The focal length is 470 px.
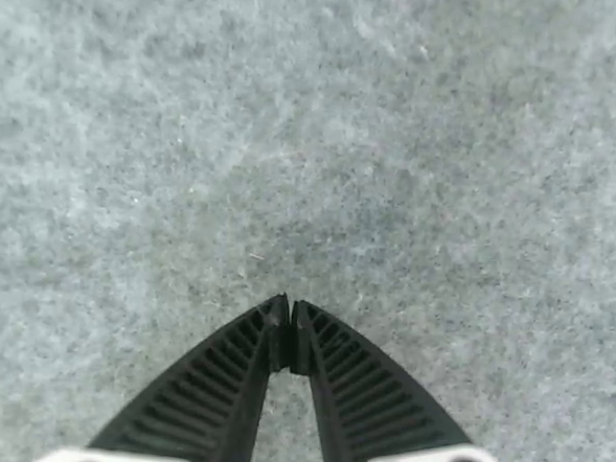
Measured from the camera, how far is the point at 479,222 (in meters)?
0.143

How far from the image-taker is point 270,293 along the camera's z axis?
0.445 feet

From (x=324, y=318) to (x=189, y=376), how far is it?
0.037 meters

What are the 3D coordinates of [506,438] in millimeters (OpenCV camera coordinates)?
(63, 66, 150)

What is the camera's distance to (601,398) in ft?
0.503

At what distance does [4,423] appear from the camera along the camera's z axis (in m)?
0.128

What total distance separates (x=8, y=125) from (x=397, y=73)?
0.346 ft

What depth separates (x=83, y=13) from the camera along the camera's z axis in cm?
12.5

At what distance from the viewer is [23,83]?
12.4cm

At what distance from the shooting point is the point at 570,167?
146mm

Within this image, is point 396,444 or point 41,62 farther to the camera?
point 41,62

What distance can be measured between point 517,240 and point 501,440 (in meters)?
0.063

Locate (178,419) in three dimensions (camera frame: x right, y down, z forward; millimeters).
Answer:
(-23, 33, 84)

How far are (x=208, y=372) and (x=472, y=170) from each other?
0.310 ft

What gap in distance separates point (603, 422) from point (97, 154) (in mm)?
176

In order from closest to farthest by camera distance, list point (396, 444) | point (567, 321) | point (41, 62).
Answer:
point (396, 444), point (41, 62), point (567, 321)

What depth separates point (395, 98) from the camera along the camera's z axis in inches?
5.38

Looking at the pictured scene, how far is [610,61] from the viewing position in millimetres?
144

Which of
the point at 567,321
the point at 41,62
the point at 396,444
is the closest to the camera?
the point at 396,444

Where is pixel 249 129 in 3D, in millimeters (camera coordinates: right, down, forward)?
(-16, -28, 132)

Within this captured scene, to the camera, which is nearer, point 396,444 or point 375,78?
point 396,444

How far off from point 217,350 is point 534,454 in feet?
0.373

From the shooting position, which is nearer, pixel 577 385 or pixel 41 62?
pixel 41 62
